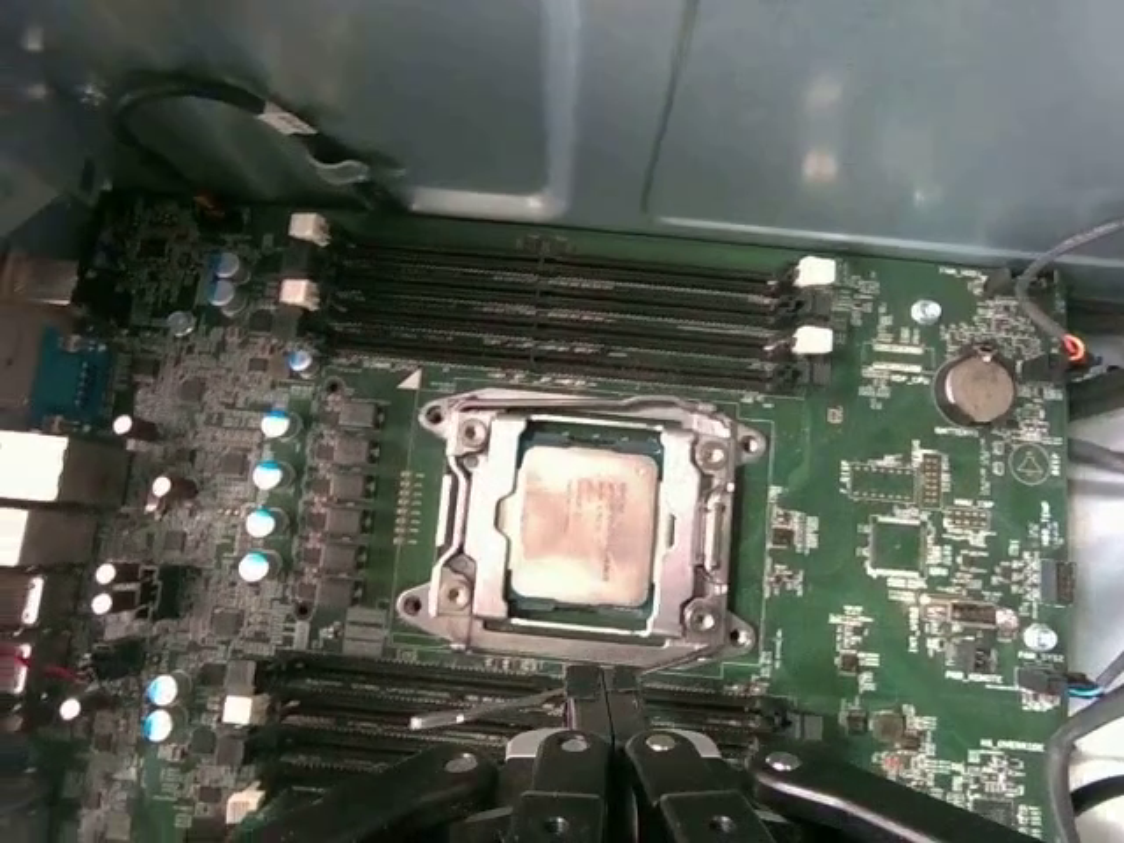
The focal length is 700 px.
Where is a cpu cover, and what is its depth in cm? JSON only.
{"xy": [589, 420], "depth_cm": 20.3}
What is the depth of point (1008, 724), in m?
0.20
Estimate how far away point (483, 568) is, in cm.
19.6
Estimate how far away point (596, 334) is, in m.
0.21
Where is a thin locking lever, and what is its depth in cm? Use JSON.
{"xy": [501, 708], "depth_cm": 19.6}
